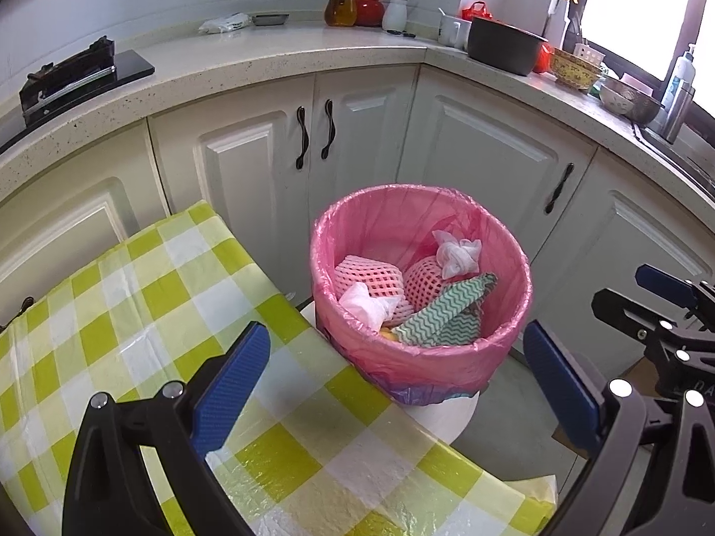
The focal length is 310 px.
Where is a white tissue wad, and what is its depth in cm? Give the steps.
Position in the image: (458, 257)
Opposite edges: (436, 255), (480, 250)
Apparent size = sqrt((480 - 436)^2 + (255 - 250)^2) = 44 px
Real size: about 5.6 cm
Distance from the camera = focal length * real size / apparent size = 310 * 5.6 / 44 = 39.5 cm
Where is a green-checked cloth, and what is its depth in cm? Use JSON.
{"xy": [321, 464], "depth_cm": 21.0}
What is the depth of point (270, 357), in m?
0.274
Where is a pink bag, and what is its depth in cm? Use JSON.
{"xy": [388, 223], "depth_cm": 42.7}
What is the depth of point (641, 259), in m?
0.517
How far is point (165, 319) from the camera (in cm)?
26.7
